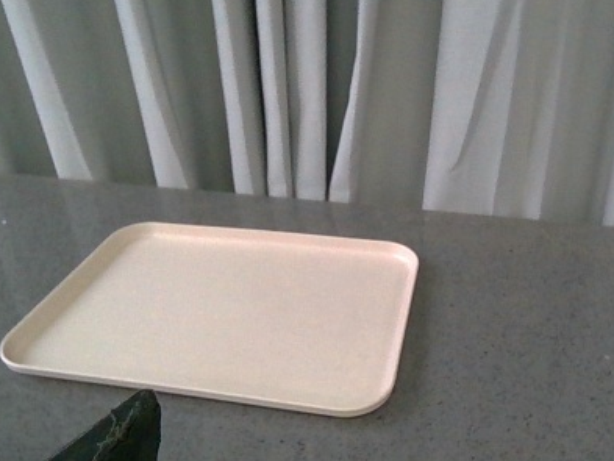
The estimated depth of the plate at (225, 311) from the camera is 53.7 cm.
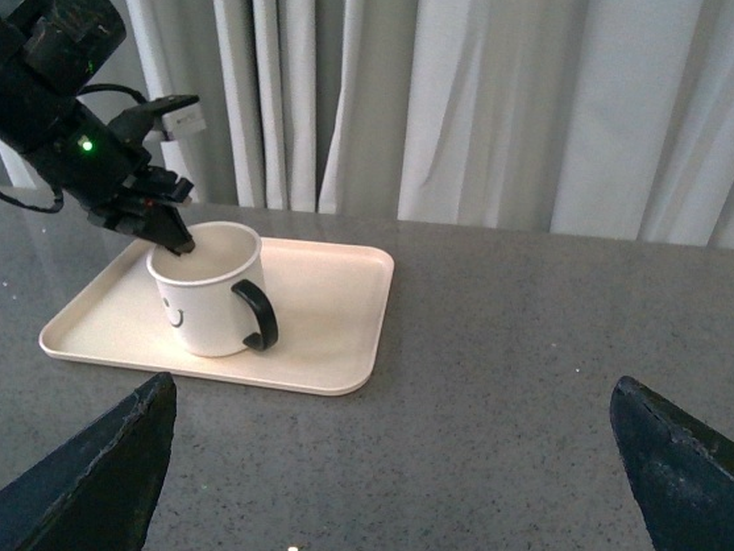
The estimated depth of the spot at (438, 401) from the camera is 42.0 cm.
